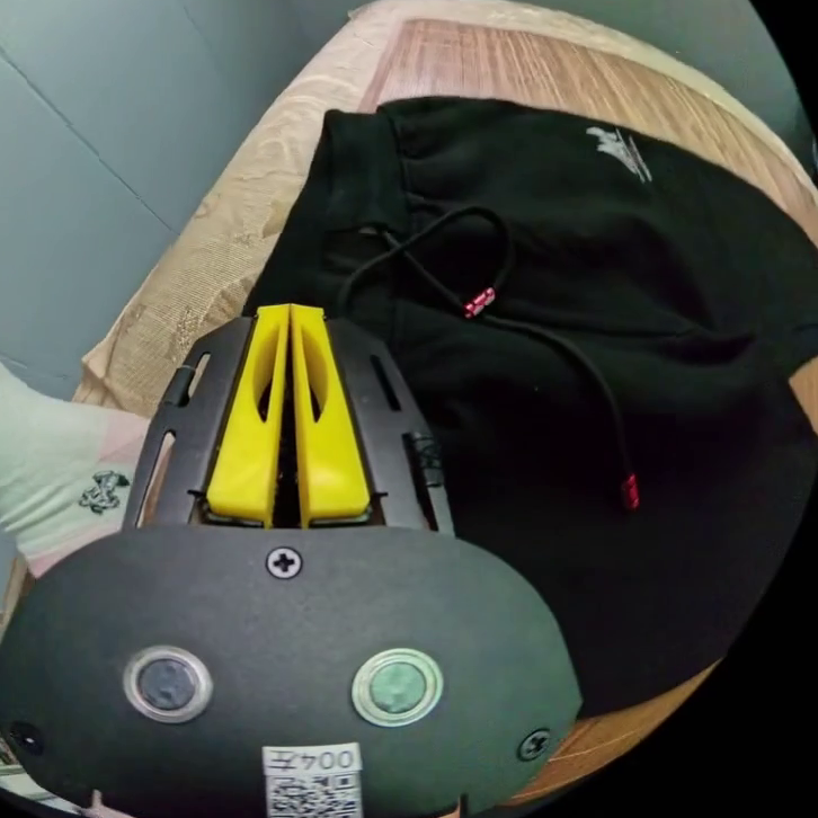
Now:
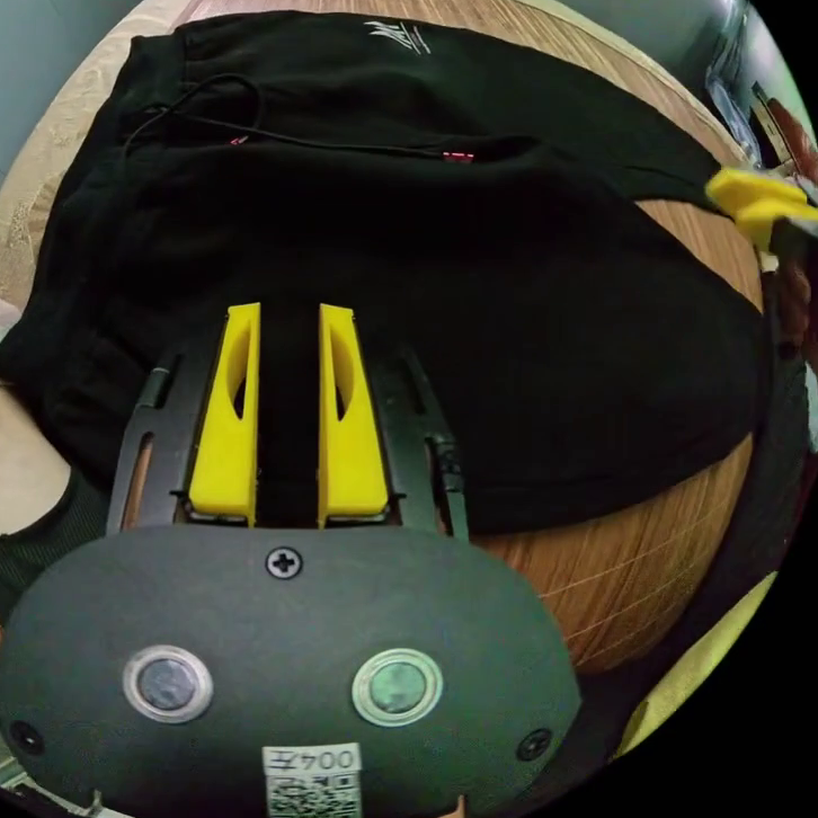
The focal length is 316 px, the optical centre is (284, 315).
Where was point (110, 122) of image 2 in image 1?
[313, 230]
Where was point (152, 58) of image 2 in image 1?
[361, 147]
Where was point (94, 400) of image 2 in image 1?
hidden
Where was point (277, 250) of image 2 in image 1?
[522, 483]
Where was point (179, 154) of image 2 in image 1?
[423, 325]
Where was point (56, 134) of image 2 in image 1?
[235, 224]
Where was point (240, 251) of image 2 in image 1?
[483, 479]
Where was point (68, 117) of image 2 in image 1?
[250, 203]
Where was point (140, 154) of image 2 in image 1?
[366, 307]
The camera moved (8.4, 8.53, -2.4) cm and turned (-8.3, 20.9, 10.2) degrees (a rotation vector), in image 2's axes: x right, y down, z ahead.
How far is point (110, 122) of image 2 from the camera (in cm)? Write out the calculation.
Match in image 1: (313, 230)
Lens distortion: too large to triangulate
Depth by eye ≈ 22.5 cm
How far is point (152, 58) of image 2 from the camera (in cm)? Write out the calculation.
Match in image 1: (361, 147)
Lens distortion: too large to triangulate
Depth by eye ≈ 24.0 cm
